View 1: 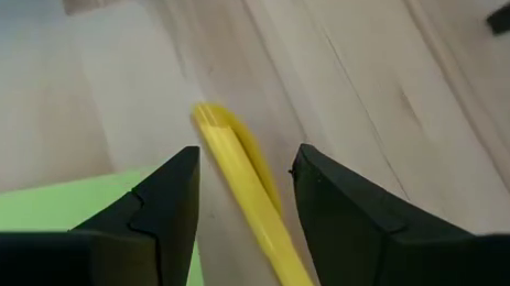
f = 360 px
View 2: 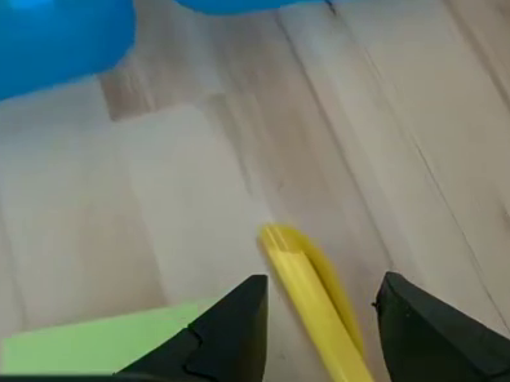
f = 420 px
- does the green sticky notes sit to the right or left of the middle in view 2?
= left
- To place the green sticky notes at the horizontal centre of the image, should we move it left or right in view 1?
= right
